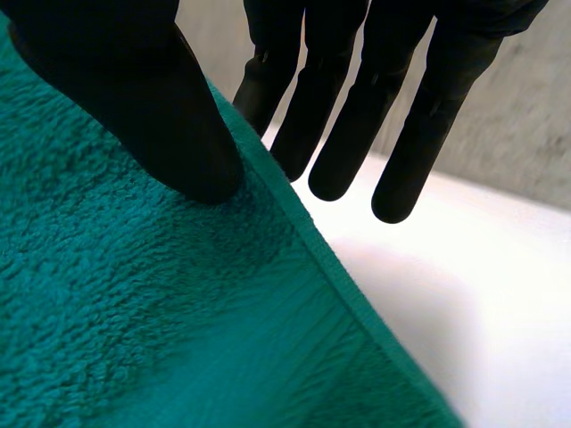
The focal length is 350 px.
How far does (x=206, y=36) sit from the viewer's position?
2.406ft

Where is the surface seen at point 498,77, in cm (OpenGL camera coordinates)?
(26.0, 16.2, -42.0)

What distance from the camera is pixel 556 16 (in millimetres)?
372

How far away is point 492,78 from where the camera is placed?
0.42 meters

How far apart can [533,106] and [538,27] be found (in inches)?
3.33

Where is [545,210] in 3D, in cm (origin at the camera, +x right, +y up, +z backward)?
(31.9, 0.0, -42.2)

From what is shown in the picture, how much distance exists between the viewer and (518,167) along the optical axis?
0.44 meters

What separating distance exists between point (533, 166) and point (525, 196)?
3.9 centimetres

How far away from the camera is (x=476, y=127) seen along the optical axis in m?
0.45

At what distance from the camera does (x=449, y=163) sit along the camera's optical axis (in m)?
0.48

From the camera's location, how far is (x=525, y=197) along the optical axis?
17.37 inches

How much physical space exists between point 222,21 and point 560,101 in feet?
1.92

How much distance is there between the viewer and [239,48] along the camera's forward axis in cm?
69.4

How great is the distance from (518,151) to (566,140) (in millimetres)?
47

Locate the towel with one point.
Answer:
[135,312]
